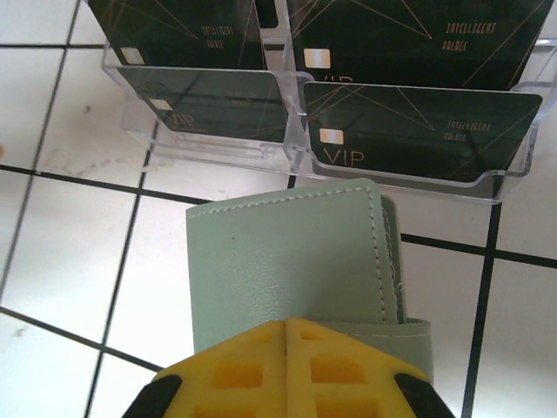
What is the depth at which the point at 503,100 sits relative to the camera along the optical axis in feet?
0.392

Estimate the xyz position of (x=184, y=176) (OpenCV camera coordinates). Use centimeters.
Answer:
(-5.8, -2.2, 21.2)

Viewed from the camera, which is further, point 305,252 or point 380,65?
point 380,65

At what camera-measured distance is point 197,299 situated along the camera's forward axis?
10.8 centimetres

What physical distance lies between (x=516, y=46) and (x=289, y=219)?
9.7 cm

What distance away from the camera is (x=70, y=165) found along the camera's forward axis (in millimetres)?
242

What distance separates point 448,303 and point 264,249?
4.02 inches

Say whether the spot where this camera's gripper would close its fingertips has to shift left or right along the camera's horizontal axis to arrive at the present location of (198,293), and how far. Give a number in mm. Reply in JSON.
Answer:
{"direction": "left", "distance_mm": 27}

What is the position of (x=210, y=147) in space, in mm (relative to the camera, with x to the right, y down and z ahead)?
(-41, -40, 209)

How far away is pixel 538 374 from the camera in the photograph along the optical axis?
0.470ft

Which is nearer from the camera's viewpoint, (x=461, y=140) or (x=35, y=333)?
(x=461, y=140)

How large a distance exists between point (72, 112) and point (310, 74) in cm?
19.7

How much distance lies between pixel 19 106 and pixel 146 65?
0.164 metres

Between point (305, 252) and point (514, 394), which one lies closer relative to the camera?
point (305, 252)

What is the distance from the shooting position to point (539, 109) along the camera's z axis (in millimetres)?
119

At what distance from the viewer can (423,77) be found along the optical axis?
0.134m

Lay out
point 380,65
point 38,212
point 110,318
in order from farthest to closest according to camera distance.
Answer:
point 38,212 > point 110,318 > point 380,65

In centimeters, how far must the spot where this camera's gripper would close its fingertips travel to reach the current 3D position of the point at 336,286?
2.1

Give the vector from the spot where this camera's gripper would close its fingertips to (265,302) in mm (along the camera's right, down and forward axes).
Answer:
(-6, -7, 12)

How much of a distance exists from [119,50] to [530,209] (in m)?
0.213

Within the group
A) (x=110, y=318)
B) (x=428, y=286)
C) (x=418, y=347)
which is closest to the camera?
(x=418, y=347)

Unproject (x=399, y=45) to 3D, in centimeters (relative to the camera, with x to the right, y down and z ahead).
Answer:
(4.5, -6.2, 12.7)

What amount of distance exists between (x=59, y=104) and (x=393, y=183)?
0.246 meters

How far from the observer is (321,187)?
0.105 metres

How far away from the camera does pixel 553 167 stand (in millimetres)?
153

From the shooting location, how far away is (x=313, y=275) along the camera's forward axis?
0.102 m

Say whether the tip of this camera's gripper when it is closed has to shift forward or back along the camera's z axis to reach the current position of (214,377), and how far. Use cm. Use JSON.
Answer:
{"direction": "back", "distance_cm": 2.5}
